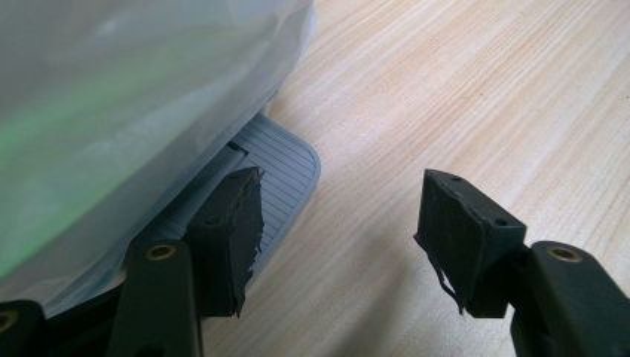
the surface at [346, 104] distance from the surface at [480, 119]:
6.4cm.
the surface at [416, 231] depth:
11.9cm.
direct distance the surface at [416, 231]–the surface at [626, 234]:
8.3cm.
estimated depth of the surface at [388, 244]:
11.8cm.
